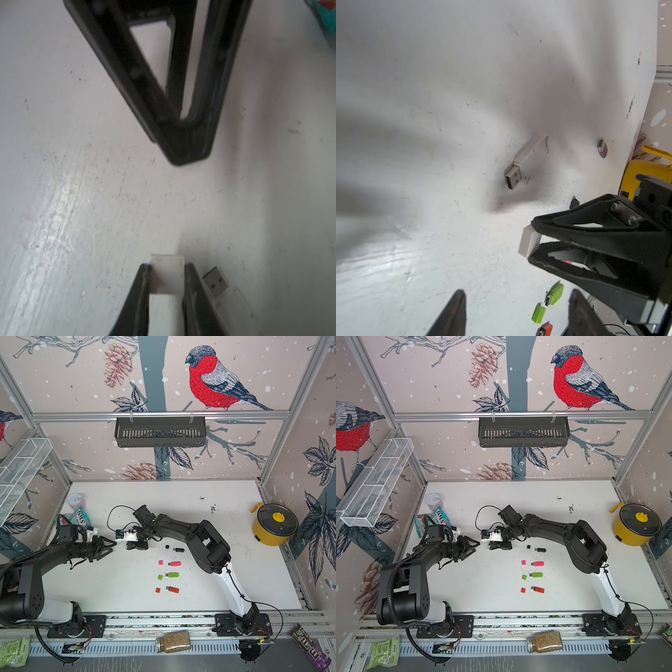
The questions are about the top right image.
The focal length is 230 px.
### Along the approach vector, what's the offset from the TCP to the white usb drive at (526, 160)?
Looks like 3.8 in.

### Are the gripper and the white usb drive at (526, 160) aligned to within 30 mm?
yes

